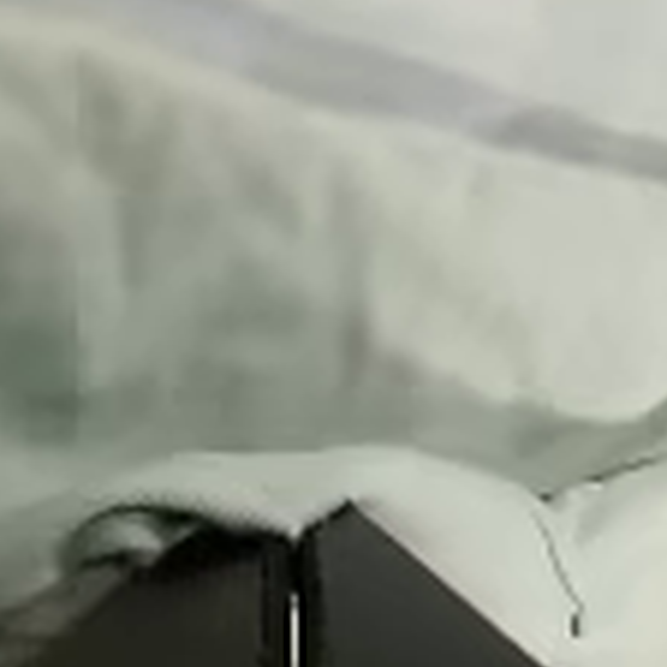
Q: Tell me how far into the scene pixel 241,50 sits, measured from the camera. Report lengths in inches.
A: 9.2 in
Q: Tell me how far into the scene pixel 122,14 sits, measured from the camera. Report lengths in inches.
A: 8.4 in
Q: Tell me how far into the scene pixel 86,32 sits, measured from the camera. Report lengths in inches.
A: 8.2 in
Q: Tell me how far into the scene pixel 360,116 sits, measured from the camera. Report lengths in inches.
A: 10.3 in
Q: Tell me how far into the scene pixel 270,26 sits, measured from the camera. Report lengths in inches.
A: 9.3 in
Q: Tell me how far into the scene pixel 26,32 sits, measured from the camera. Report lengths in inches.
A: 7.9 in
